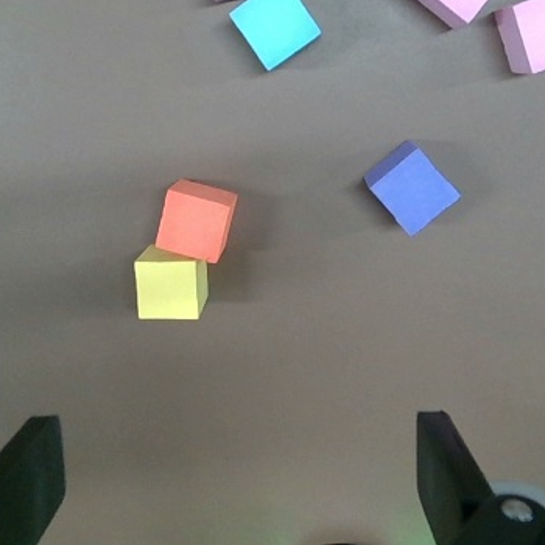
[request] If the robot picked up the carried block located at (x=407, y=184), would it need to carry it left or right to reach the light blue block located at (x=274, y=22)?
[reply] left
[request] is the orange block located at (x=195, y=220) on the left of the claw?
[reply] yes
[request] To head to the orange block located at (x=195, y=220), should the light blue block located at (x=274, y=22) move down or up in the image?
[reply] down
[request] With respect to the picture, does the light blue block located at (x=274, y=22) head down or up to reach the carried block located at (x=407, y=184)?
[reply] down
